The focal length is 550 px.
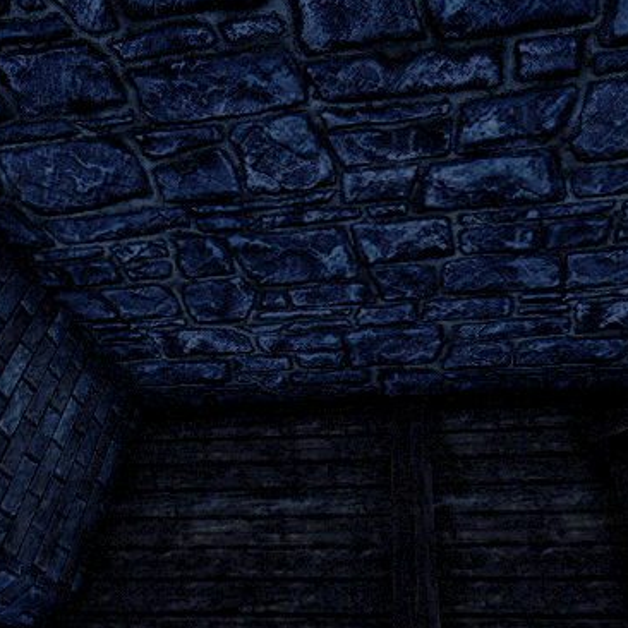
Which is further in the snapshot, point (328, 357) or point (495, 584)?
point (328, 357)

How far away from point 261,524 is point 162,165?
308 centimetres

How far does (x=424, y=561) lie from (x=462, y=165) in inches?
118

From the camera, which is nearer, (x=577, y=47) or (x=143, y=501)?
(x=577, y=47)

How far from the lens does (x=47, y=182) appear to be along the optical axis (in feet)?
11.7

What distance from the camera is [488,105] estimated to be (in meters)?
2.79

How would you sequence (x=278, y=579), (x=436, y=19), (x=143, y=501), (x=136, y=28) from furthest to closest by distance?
(x=143, y=501)
(x=278, y=579)
(x=136, y=28)
(x=436, y=19)

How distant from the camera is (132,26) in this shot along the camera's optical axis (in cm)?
267

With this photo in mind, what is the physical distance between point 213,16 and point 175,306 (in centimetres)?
242

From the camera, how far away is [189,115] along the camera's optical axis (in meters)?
3.06

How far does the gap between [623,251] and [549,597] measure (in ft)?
8.25

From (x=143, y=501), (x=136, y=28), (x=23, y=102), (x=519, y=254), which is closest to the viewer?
(x=136, y=28)

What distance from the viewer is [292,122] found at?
3.02m

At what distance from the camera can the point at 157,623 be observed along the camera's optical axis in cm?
465

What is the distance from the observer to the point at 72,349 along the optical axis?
4.79 metres

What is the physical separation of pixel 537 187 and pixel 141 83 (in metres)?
2.39

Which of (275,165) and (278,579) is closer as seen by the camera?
(275,165)

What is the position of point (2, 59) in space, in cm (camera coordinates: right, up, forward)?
(-164, 137, 290)

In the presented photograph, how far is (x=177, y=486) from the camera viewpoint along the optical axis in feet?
17.3

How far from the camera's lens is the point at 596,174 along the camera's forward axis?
3.08 meters

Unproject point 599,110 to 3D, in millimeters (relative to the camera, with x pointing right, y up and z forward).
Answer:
(1566, 1112, 2743)

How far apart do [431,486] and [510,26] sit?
3614 mm

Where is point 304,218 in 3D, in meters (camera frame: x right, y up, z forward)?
(-0.05, 0.65, 3.60)
